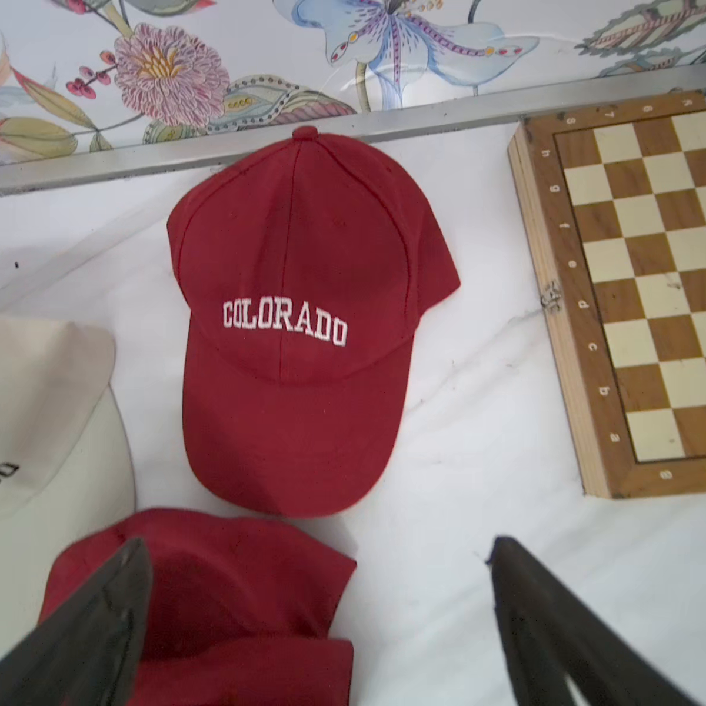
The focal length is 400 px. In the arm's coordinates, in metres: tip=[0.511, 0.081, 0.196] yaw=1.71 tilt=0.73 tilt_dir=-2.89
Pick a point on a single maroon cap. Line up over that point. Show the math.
Single maroon cap: pixel (294, 319)
Spot straight below the gripper: (345, 496)
Gap right in the image ≈ -0.027 m
Gap up in the image ≈ 0.095 m
Image right, in the arm's axes = (cos(yaw), sin(yaw)) = (cos(1.71), sin(1.71)) = (-0.139, 0.990)
Image up, in the arm's axes = (-sin(yaw), cos(yaw)) = (-0.990, -0.139)
Move = gap right × image right + gap up × image up = -0.027 × (-0.139, 0.990) + 0.095 × (-0.990, -0.139) = (-0.090, -0.040) m
Goal = tip + move = (0.511, 0.081) + (-0.090, -0.040) = (0.421, 0.041) m
Distance to move = √((-0.090)² + (-0.040)²) = 0.098 m
Lined up to begin with (within 0.02 m)? 0.098 ≥ 0.02, so no
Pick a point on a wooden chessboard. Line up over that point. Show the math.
Wooden chessboard: pixel (673, 288)
Spot straight below the gripper: (345, 496)
Gap right in the image ≈ 0.204 m
Gap up in the image ≈ 0.118 m
Image right, in the arm's axes = (cos(yaw), sin(yaw)) = (cos(1.71), sin(1.71)) = (-0.139, 0.990)
Image up, in the arm's axes = (-sin(yaw), cos(yaw)) = (-0.990, -0.139)
Move = gap right × image right + gap up × image up = 0.204 × (-0.139, 0.990) + 0.118 × (-0.990, -0.139) = (-0.145, 0.186) m
Goal = tip + move = (0.511, 0.081) + (-0.145, 0.186) = (0.366, 0.267) m
Distance to move = √((-0.145)² + 0.186²) = 0.236 m
Lined up to begin with (within 0.02 m)? 0.236 ≥ 0.02, so no
